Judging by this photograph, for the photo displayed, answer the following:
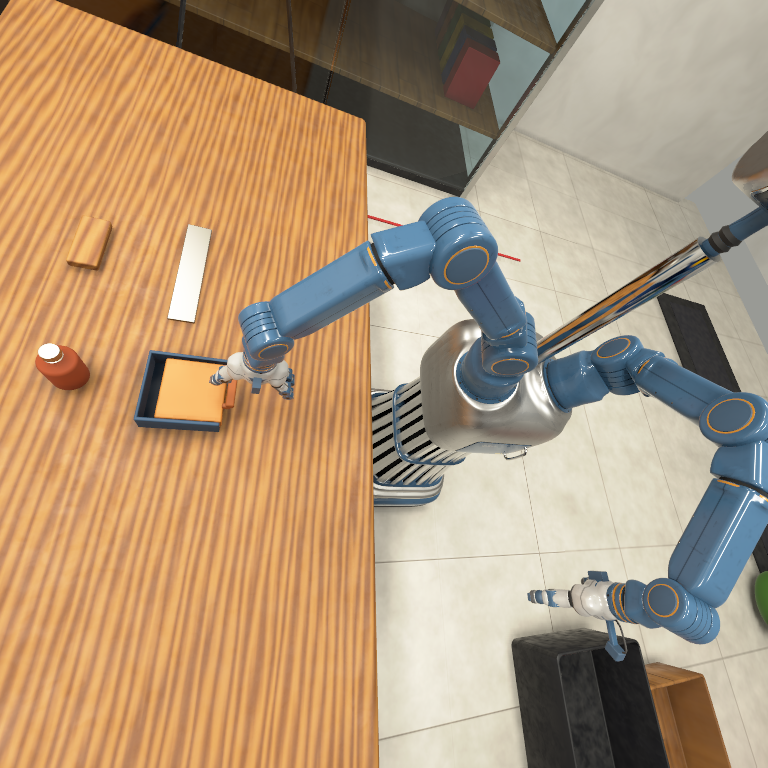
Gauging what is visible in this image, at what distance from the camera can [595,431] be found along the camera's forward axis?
2451mm

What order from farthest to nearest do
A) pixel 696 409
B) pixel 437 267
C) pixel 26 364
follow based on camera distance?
pixel 26 364
pixel 696 409
pixel 437 267

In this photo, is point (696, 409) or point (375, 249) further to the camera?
point (696, 409)

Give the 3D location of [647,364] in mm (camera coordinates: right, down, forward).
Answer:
(567, -42, 805)

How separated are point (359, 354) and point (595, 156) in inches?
165.82

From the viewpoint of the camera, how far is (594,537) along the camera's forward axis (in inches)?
83.74

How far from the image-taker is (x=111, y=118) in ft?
3.47

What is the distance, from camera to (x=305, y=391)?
0.97 metres

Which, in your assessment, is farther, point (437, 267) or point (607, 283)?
point (607, 283)

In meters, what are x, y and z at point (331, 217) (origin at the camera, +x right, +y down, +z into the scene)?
(-0.172, -0.547, 1.229)

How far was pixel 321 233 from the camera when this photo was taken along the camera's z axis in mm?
1188

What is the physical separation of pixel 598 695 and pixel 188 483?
7.056 ft

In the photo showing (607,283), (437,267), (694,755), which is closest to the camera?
(437,267)

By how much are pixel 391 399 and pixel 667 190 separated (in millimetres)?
4795

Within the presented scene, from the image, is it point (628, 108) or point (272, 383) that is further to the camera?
point (628, 108)

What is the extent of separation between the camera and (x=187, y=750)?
0.65 metres

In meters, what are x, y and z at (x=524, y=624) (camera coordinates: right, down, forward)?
(0.669, 1.144, 1.780)

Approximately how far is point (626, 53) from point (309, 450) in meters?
4.13

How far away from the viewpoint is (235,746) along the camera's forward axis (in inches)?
26.43

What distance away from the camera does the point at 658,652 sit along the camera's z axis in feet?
6.57

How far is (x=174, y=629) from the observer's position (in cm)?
69.9

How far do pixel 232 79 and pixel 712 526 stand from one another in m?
1.78

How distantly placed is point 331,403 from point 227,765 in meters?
0.71
